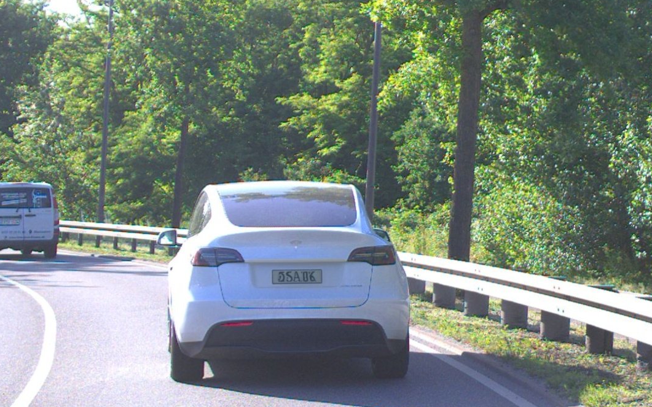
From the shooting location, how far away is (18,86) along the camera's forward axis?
73.4 metres

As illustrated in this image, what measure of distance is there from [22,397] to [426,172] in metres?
63.0

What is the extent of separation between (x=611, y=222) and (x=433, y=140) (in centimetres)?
2973

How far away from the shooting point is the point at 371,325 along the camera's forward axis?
52.0 feet

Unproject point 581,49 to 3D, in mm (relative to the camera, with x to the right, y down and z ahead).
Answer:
(3264, -1960, 26817)

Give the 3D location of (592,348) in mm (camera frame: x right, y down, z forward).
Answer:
(2414, 1304, 18978)

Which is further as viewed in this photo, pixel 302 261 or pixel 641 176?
pixel 641 176

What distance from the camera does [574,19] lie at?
2613cm

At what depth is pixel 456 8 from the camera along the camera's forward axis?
93.6 ft

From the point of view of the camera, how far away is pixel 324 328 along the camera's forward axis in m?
15.8

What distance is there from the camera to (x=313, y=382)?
16.9 m

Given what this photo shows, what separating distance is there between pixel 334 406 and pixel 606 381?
6.66 feet

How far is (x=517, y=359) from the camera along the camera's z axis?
18247mm

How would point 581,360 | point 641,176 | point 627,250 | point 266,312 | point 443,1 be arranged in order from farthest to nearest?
point 641,176 > point 627,250 > point 443,1 > point 581,360 > point 266,312

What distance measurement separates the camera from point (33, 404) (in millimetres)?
15263

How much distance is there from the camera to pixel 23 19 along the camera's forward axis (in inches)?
2836

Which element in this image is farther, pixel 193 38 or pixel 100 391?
pixel 193 38

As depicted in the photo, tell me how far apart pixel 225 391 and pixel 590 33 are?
1108 cm

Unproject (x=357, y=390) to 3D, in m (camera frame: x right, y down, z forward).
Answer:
(0.25, 1.44, 16.30)

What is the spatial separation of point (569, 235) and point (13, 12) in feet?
124

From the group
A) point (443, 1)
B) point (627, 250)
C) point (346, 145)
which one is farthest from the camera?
point (346, 145)

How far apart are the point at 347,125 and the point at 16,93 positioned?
12.7 metres
